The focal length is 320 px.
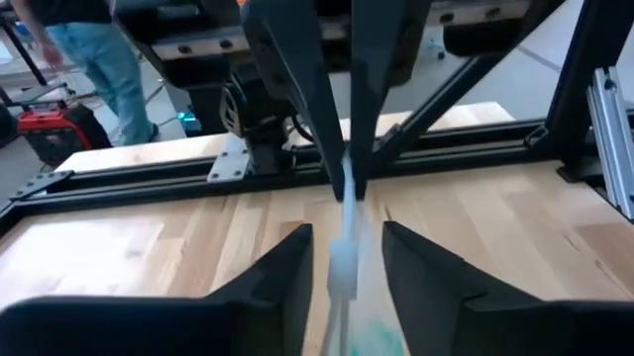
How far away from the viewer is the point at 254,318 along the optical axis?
0.137 ft

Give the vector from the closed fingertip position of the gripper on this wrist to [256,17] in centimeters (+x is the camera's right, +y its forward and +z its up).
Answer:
(-3.4, 1.2, 8.1)

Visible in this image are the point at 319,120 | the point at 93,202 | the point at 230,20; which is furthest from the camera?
the point at 93,202

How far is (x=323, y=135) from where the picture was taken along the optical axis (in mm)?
122

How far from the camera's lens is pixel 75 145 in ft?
6.991

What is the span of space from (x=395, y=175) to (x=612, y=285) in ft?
0.741

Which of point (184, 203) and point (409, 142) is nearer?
point (409, 142)

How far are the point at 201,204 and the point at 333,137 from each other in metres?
0.342

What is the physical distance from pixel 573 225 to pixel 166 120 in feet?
9.162

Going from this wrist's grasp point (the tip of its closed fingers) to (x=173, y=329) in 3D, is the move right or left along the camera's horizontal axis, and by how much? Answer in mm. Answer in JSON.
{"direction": "left", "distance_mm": 26}

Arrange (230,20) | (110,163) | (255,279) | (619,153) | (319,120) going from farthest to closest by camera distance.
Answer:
(110,163)
(619,153)
(230,20)
(319,120)
(255,279)

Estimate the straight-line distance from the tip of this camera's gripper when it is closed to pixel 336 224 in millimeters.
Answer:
251

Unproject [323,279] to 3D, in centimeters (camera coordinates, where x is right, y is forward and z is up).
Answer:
(0.4, 30.4, -9.4)

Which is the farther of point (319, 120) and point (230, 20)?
point (230, 20)

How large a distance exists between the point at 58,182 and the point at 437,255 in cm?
57.6

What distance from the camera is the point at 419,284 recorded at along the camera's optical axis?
79mm

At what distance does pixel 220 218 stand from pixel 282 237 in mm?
92

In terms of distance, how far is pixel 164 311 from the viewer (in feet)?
0.112

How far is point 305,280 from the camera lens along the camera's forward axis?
0.271 ft

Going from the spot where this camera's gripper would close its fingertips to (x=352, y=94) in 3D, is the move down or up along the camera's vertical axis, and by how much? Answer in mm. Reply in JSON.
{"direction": "up", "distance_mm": 52}

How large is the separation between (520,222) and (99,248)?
0.472 m

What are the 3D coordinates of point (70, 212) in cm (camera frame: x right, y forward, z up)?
(-34.9, 44.7, -4.5)

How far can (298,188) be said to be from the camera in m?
0.421

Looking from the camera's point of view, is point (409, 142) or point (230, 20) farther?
point (409, 142)

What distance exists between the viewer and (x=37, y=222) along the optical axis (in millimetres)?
436

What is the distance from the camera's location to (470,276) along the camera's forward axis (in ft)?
0.219

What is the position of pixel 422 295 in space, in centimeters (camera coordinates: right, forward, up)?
(2.5, 7.7, -2.8)
